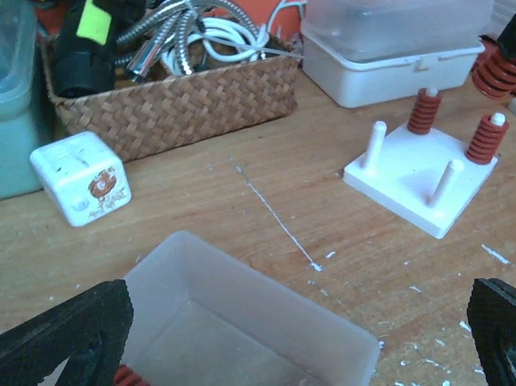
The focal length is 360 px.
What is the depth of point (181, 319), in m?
0.26
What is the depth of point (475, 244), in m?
0.34
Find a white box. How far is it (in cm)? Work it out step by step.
Position in the image: (79, 170)
Edges: (65, 138), (103, 215)
Apparent size = √((103 - 65)² + (215 - 138)²) = 86 px
True size ≈ 7.5 cm
Distance from the camera = focal length × true size / apparent size = 360 × 7.5 / 86 = 31.4 cm
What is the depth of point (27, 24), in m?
0.35
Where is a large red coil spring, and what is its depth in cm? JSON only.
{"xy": [488, 136], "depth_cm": 38.8}
